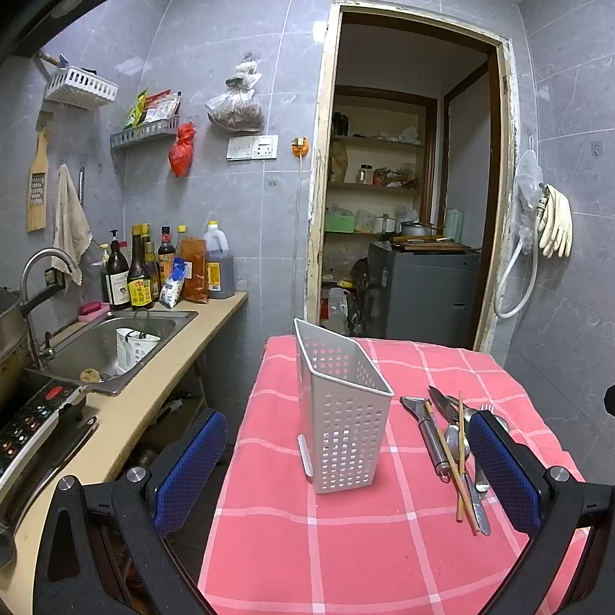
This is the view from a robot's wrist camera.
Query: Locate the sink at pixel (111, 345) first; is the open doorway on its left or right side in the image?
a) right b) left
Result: a
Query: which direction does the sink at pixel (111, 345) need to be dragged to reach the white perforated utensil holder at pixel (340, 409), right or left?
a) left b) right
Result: b
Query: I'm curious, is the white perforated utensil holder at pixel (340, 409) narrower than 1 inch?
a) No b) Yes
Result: a
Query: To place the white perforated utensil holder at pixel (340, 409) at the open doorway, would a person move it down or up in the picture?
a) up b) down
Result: a
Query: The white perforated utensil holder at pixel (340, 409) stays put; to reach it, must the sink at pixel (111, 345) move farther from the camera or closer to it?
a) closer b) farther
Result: a
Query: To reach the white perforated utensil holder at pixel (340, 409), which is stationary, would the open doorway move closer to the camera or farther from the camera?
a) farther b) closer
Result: b
